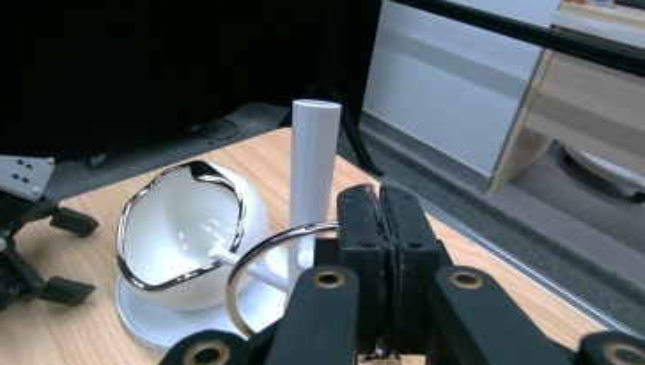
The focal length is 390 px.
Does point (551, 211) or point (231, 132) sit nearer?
point (551, 211)

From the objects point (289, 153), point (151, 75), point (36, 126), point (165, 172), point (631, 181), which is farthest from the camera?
point (631, 181)

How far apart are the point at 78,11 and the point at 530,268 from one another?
5.395 ft

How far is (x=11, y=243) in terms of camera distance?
0.34 metres

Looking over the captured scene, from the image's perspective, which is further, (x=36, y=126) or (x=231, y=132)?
(x=231, y=132)

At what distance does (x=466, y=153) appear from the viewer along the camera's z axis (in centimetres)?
160.7

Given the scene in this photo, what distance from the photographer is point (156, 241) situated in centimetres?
37.8

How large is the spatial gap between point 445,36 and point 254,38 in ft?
2.54

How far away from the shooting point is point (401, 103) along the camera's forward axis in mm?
1773

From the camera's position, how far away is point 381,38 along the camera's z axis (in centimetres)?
171.8

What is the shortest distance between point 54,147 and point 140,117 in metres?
0.30

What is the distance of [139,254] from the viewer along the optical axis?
351 mm

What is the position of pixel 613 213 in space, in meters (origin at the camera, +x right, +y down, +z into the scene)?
(1.218, 0.129, 1.539)

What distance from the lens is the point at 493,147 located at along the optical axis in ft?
4.96

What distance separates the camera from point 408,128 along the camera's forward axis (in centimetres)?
179.6

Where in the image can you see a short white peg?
[250, 270]

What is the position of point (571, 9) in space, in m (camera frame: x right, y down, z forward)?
(0.770, -0.534, 1.162)

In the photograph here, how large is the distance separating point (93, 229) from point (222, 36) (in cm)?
126.5

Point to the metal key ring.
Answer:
(270, 257)
